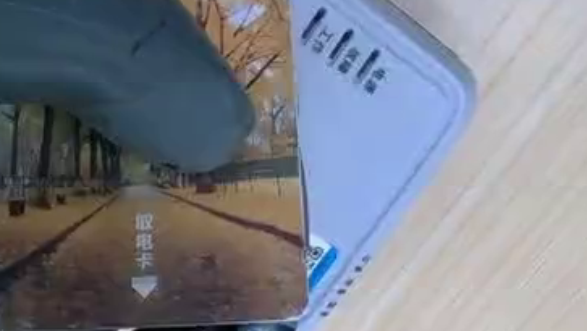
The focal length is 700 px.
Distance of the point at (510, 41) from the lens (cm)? Close to 20.8 cm.
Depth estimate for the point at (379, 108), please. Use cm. It's roughly 17.2 cm from the lens.
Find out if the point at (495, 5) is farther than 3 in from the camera Yes.
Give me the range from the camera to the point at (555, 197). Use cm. The camera is 22.9 cm from the point at (555, 197).
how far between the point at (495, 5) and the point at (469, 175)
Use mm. That's roughly 49 mm.
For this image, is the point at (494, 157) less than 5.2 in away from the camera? No.
